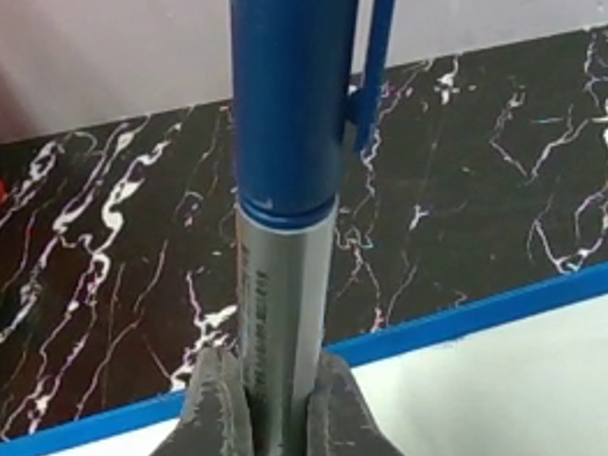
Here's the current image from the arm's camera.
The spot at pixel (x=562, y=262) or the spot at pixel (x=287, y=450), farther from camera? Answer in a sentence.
Seen from the camera, of the spot at pixel (x=562, y=262) and the spot at pixel (x=287, y=450) the further one is the spot at pixel (x=562, y=262).
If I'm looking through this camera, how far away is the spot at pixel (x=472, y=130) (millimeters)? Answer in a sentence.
Looking through the camera, the spot at pixel (x=472, y=130) is about 487 mm away.
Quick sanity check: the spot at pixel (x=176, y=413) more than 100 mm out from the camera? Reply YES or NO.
YES
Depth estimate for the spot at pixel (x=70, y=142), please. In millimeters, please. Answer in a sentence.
The distance from the camera to the spot at pixel (x=70, y=142) is 682 mm.
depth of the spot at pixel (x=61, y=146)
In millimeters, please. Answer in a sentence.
The picture puts the spot at pixel (x=61, y=146) at a depth of 682 mm.
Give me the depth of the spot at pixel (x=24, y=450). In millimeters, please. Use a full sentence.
The camera's distance to the spot at pixel (x=24, y=450) comes out to 204 mm.
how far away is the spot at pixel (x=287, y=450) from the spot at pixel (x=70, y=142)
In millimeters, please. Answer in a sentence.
The spot at pixel (x=70, y=142) and the spot at pixel (x=287, y=450) sit about 589 mm from each other.
